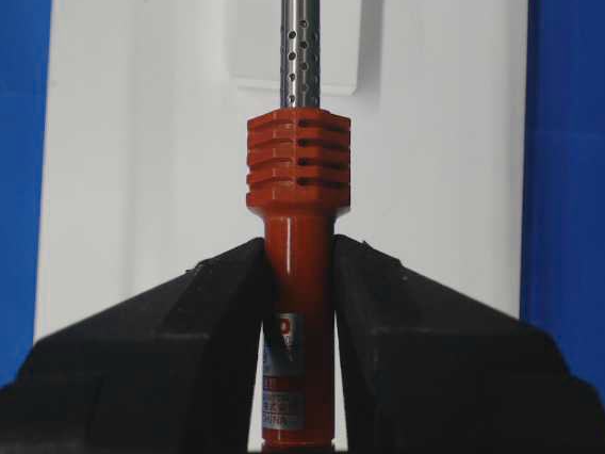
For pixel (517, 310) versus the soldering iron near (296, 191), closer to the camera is the soldering iron near (296, 191).
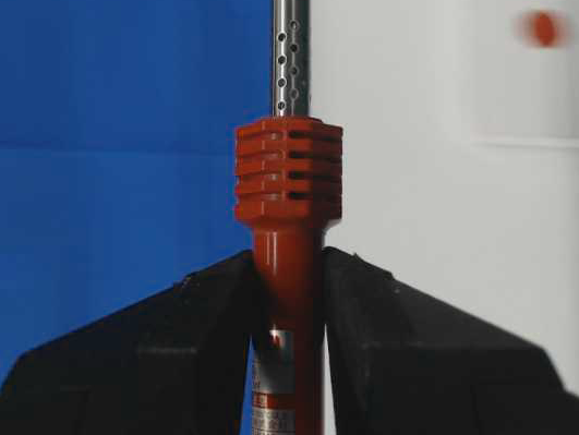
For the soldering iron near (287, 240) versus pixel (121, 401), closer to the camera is pixel (121, 401).
